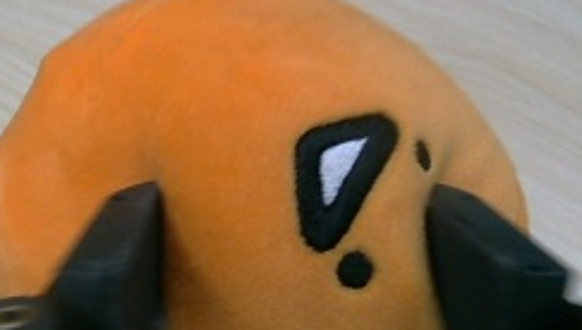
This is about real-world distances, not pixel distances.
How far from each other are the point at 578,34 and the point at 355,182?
0.725 feet

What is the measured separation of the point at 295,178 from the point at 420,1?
8.27 inches

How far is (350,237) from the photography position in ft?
0.278

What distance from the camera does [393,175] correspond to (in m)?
0.088

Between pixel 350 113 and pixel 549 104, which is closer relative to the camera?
pixel 350 113

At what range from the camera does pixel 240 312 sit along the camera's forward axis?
8.3 centimetres

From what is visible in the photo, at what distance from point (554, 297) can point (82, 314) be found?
0.062m

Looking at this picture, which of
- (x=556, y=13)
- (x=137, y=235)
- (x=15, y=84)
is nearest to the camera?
(x=137, y=235)

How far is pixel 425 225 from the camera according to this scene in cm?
9.1

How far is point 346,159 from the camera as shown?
86 mm

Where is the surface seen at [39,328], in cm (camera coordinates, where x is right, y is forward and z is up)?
(-3.0, 5.8, -1.9)

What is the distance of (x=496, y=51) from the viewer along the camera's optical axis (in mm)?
251

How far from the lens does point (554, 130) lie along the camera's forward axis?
0.227 metres

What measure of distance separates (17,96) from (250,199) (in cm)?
18.9

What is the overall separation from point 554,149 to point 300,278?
0.176 meters

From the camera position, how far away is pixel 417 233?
0.293 ft

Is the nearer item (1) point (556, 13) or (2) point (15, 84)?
(2) point (15, 84)

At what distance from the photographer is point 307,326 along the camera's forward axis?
0.083 meters

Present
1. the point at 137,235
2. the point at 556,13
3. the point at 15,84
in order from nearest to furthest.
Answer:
the point at 137,235, the point at 15,84, the point at 556,13

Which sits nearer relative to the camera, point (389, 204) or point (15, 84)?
point (389, 204)

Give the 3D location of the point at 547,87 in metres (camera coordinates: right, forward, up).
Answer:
(0.111, 0.240, 0.034)

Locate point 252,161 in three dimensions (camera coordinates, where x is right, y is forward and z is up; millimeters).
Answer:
(-6, 85, 1)
